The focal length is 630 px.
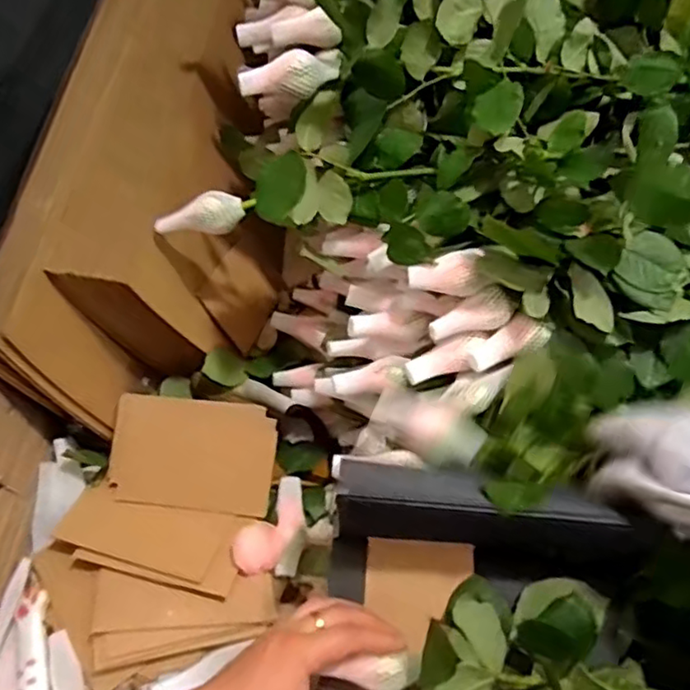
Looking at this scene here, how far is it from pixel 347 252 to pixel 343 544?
0.803 ft

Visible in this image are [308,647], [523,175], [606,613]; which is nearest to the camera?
[308,647]

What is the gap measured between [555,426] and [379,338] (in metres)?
0.154

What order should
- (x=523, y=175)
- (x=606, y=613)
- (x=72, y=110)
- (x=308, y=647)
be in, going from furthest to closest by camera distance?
(x=72, y=110), (x=523, y=175), (x=606, y=613), (x=308, y=647)

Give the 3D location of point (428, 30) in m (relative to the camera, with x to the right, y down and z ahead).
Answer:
(0.068, -0.255, 0.509)

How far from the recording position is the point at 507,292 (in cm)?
47.3

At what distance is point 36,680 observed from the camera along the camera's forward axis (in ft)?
1.679

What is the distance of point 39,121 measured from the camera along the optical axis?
571 millimetres

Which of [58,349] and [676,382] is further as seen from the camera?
[58,349]

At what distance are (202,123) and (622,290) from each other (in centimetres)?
44.6

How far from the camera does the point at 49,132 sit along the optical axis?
0.577 metres

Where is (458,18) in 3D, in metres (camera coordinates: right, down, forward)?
(0.092, -0.267, 0.512)

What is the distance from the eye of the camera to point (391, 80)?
1.657 feet

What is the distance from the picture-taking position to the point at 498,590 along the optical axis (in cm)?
46.0

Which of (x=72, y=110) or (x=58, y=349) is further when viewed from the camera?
(x=72, y=110)

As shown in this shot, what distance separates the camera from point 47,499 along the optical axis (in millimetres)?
588

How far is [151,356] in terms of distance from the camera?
626 millimetres

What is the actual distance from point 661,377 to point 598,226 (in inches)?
4.91

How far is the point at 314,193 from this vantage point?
0.495m

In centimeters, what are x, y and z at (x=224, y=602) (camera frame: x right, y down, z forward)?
(-10.3, 22.0, 53.5)

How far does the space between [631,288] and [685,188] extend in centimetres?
10.0

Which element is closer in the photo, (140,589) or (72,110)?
(140,589)

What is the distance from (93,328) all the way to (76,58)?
0.909 ft
